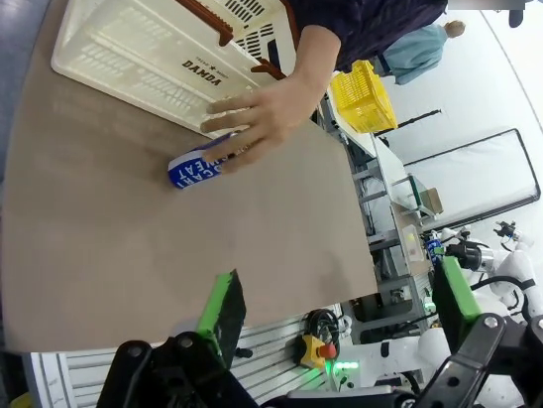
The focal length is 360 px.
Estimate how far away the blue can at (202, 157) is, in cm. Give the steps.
Actual size ≈ 5.2 cm
Edge pixels: (198, 147), (212, 178)
Size in the image = sqrt((212 - 198)^2 + (178 - 147)^2) = 34 px
Distance from the camera = focal length * actual size / size in the image = 360 * 5.2 / 34 = 55.1 cm
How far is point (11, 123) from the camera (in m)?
0.327
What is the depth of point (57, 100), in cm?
37.2
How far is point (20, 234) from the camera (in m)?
0.283
